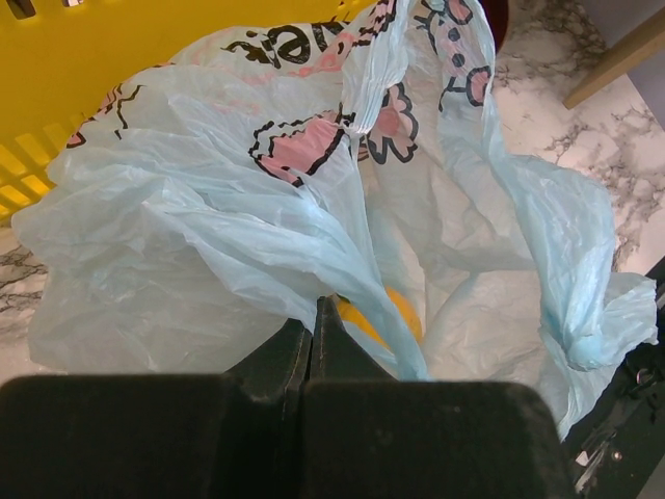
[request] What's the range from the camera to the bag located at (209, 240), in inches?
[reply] Somewhere near 4.9 in.
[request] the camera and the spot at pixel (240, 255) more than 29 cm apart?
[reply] no
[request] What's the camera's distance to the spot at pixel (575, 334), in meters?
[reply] Looks like 0.171 m.
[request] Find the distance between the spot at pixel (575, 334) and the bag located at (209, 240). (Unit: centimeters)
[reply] They're about 15.3 cm apart.
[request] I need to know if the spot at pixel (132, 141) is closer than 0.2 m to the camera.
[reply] yes
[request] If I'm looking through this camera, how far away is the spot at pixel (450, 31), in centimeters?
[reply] 19.9 cm from the camera.
